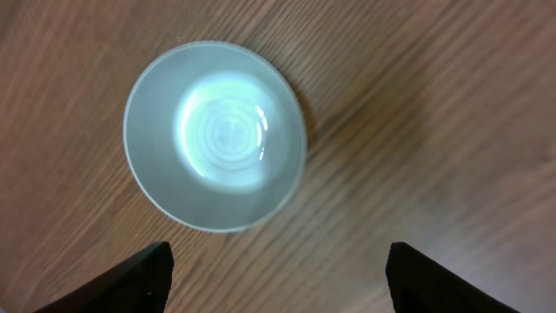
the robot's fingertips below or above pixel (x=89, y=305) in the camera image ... above
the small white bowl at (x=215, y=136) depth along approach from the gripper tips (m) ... 0.137
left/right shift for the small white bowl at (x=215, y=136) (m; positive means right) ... -0.049
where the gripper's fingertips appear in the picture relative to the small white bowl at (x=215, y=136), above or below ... below
